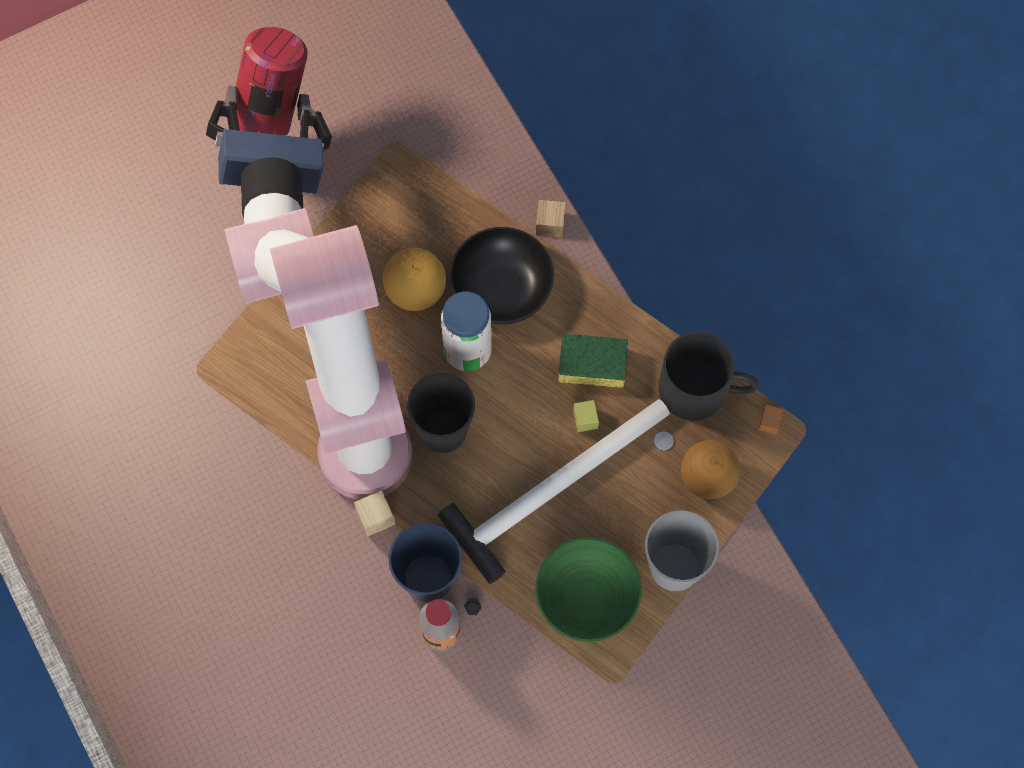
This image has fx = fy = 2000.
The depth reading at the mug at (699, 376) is 2.63 m.
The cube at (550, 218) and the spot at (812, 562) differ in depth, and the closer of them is the cube at (550, 218).
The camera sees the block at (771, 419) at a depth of 2.59 m.
